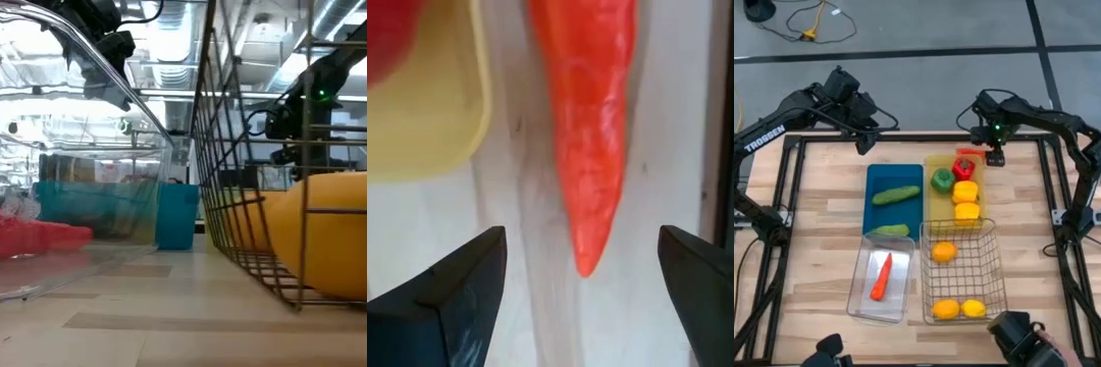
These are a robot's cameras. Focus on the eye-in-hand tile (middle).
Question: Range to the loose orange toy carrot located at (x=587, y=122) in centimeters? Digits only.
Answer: 12.6

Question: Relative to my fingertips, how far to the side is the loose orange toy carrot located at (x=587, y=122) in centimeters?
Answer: right by 0.4

